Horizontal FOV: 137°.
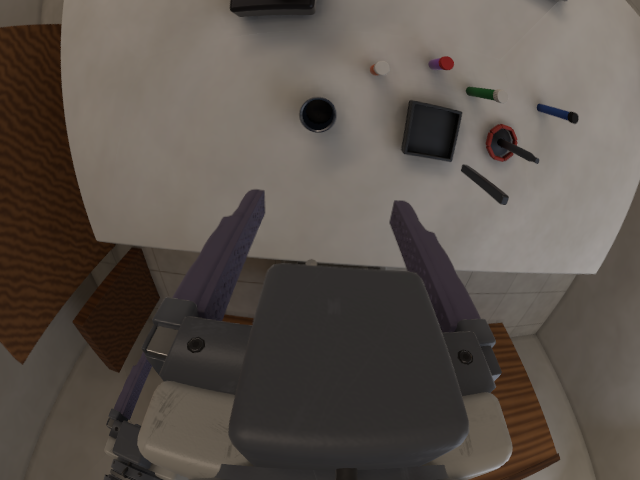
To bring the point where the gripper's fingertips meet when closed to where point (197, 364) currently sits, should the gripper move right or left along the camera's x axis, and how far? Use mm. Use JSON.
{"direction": "left", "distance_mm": 33}

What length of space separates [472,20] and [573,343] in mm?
2795

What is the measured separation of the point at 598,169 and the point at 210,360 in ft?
2.880

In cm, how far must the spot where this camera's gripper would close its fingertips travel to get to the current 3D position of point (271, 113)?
33.6

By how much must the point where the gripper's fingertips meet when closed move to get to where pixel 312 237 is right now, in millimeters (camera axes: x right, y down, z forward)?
(-21, 16, 393)

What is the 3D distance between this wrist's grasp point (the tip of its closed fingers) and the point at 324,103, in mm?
317

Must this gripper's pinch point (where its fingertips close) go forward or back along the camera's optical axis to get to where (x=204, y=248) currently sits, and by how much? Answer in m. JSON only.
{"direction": "back", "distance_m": 0.062}

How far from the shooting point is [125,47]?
329mm

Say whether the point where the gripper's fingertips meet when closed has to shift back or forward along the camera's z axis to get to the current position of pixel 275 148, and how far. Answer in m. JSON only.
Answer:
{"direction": "forward", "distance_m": 0.291}

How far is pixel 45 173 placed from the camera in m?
0.874

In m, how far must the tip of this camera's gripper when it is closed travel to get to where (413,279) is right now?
0.122

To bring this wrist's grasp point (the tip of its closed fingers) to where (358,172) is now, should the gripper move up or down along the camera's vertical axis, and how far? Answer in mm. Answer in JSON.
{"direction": "up", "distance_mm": 103}

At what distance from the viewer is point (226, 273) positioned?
3.93 inches

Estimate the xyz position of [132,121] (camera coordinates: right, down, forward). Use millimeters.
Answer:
(-385, -244, 417)

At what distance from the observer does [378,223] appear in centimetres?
53.7

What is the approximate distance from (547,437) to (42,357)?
3760 mm

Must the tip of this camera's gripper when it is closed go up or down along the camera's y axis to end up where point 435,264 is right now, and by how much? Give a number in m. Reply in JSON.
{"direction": "down", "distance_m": 0.032}

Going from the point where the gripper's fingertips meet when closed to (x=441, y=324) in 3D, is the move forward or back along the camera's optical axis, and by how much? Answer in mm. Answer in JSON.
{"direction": "back", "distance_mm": 81}

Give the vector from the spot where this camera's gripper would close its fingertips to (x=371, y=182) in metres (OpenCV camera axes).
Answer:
(0.091, -0.087, 0.322)

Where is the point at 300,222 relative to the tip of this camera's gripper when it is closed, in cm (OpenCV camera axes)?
(-4.5, -1.4, 37.4)
